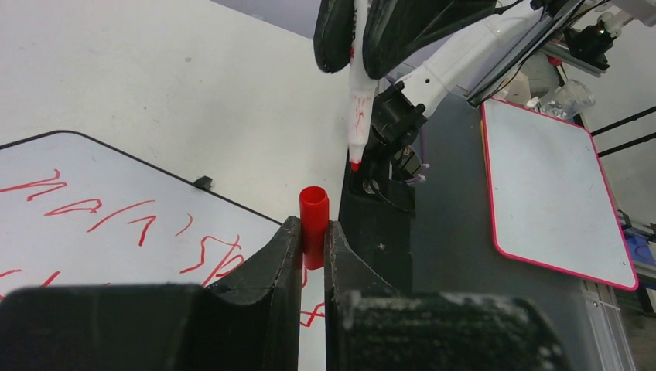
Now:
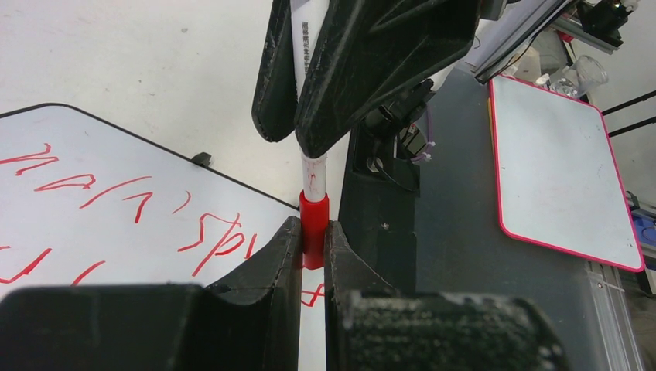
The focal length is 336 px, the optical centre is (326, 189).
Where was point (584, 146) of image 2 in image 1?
[575, 166]
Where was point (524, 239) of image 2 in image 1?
[518, 258]
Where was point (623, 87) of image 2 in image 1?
[613, 107]
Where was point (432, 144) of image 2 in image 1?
[427, 165]
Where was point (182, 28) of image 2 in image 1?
[185, 58]
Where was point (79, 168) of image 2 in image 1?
[86, 192]
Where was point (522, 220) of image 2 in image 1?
[516, 240]
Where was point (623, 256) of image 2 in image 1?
[617, 274]
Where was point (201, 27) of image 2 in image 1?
[204, 56]
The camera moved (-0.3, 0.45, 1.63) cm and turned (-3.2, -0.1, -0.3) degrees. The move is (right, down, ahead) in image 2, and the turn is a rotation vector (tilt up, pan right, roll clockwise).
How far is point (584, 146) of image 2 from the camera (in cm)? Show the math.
In image 1: (575, 166)
Lens distortion: small
Without the rotation = (575, 166) rotated by (3.2, 0.1, 0.3) degrees = (577, 148)
Disparity in x = 577 - 584 = -7 px, too small to triangulate
Depth by eye ≈ 75.0 cm
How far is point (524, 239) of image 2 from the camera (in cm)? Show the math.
In image 1: (518, 258)
Lens distortion: small
Without the rotation = (518, 258) rotated by (3.2, 0.1, 0.3) degrees = (517, 240)
Disparity in x = 517 - 524 = -7 px, too small to triangulate
Depth by eye ≈ 59.0 cm
